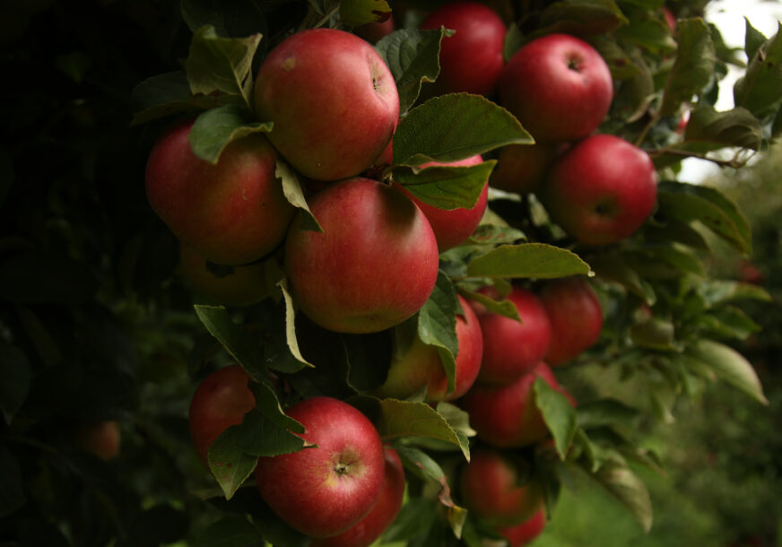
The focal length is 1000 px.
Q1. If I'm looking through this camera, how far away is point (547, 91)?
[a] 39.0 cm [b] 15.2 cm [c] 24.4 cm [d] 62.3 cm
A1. [d]

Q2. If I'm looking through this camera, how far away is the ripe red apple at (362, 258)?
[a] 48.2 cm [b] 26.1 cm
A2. [a]

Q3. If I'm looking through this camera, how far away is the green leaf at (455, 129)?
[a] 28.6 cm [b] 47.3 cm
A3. [b]

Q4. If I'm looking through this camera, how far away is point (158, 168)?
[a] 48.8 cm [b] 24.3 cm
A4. [a]

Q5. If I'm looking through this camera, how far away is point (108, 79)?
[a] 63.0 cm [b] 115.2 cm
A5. [a]

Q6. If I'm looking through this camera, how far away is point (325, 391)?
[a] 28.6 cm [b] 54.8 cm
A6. [b]

